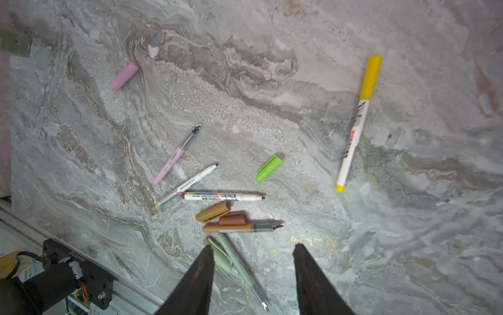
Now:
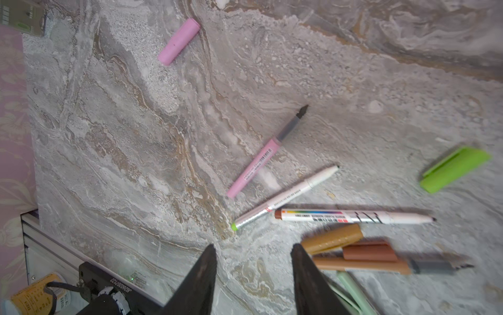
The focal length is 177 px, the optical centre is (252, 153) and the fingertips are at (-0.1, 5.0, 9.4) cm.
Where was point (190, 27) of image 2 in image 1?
[132, 67]
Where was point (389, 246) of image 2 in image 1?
[244, 215]
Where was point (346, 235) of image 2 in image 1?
[219, 208]
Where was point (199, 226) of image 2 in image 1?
[136, 206]
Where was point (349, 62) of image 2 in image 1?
[222, 101]
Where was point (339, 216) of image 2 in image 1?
[216, 196]
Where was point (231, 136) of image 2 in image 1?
[158, 142]
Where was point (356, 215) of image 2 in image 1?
[224, 195]
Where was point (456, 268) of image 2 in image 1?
[273, 227]
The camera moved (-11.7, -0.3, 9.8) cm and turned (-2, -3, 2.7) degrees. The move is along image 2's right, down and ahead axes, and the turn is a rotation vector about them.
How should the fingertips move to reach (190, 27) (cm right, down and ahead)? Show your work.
In image 1: (132, 67)
Lens distortion: small
Corrected for the turn = (132, 67) rotated by (2, 3, -2.7) degrees = (139, 68)
Disparity in x = 139 - 190 = -51 px
Pixels from centre = 139 - 252 = -113 px
Depth = (focal length * move right - pixels from centre * move ahead) / disparity = (177 * (-11.7) - (-113) * 9.8) / (-51) = (-2070.9 - (-1107.4)) / (-51) = -963.5 / (-51) = 18.9 cm
Right of the camera: about -6.7 cm
Down from the camera: about -12.7 cm
From the fingertips = (right, down, depth) - fingertips = (-6.7, -12.7, 18.9) - (-0.1, 5.0, 9.4) = (-6.6, -17.7, 9.5) cm
Would the fingertips close on that exact spot? no
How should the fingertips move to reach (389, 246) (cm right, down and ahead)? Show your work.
In image 1: (244, 215)
Lens distortion: small
Corrected for the turn = (244, 215) rotated by (2, 3, -2.7) degrees = (256, 208)
Disparity in x = 256 - 389 = -133 px
Pixels from centre = 256 - 252 = 4 px
Depth = (focal length * move right - pixels from centre * move ahead) / disparity = (177 * (-11.7) - 4 * 9.8) / (-133) = (-2070.9 - 39.2) / (-133) = -2110.1 / (-133) = 15.9 cm
Right of the camera: about 12.3 cm
Down from the camera: about 7.8 cm
From the fingertips = (right, down, depth) - fingertips = (12.3, 7.8, 15.9) - (-0.1, 5.0, 9.4) = (12.4, 2.8, 6.5) cm
Would the fingertips close on that exact spot? no
